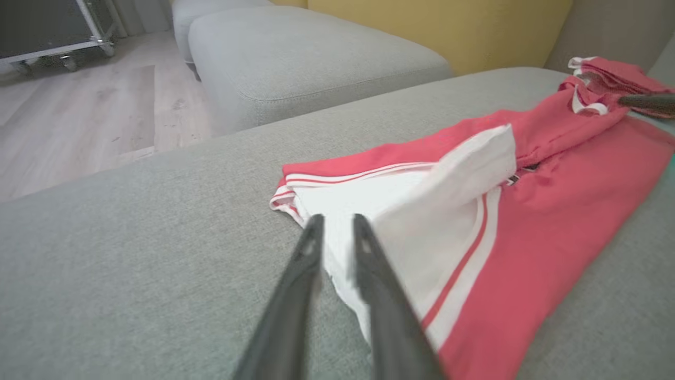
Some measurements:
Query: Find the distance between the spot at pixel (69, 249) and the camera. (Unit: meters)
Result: about 0.178 metres
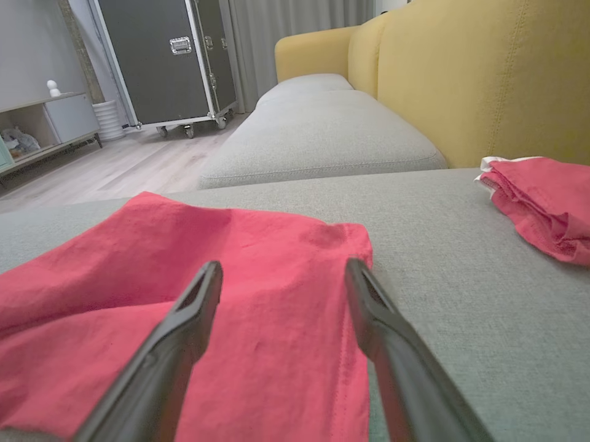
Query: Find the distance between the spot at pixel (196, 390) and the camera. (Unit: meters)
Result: about 0.154 metres
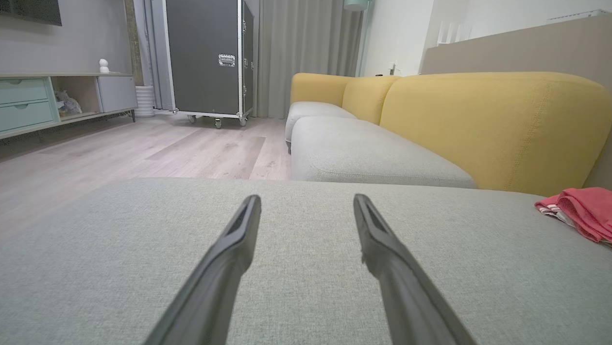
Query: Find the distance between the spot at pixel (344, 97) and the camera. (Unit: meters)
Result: about 2.701 metres
